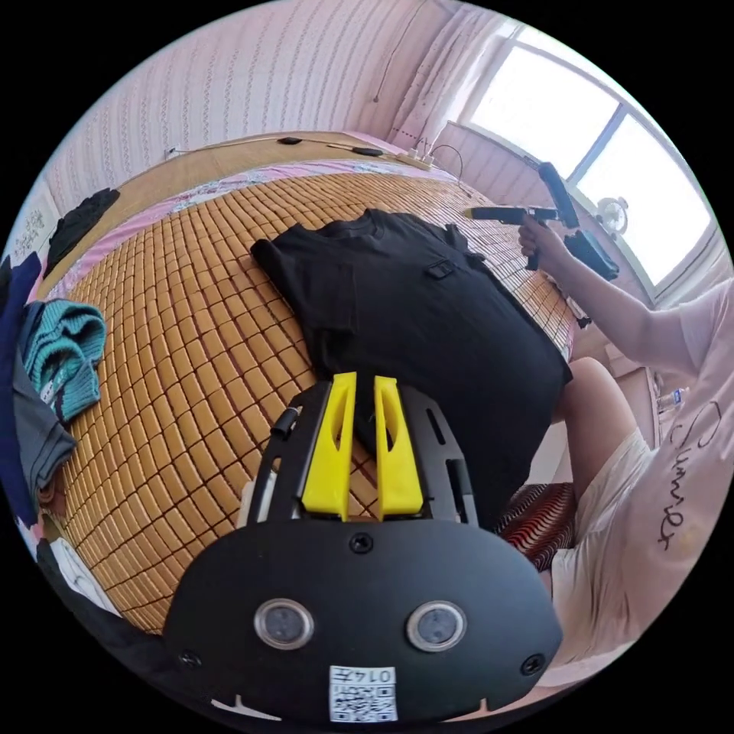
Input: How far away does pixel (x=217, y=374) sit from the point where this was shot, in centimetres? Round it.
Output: Looks like 24cm.
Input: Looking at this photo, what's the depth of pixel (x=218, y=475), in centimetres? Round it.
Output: Pixel (x=218, y=475) sits about 20cm away.
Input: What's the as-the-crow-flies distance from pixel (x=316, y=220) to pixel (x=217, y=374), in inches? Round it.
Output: Estimated: 16in.
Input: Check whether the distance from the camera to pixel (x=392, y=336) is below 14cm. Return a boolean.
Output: False
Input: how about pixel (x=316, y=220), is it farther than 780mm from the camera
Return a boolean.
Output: False
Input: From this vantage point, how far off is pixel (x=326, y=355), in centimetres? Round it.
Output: Maybe 29cm.
